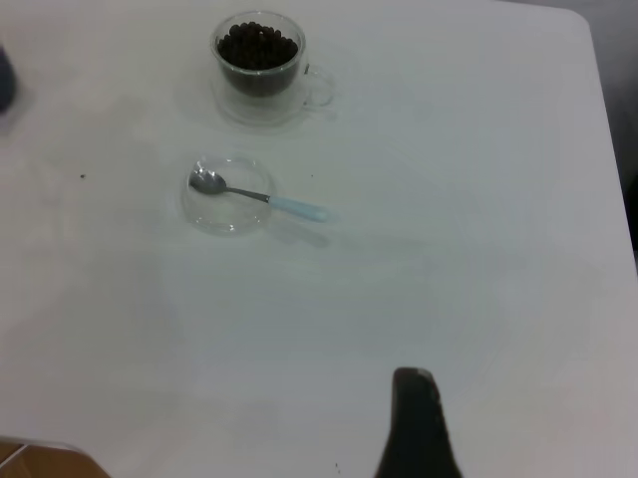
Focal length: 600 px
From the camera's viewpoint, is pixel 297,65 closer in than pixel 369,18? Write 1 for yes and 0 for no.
1

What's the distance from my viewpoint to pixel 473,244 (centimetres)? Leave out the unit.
54.7

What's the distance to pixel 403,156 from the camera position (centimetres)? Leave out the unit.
59.7

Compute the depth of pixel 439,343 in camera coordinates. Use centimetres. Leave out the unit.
49.6

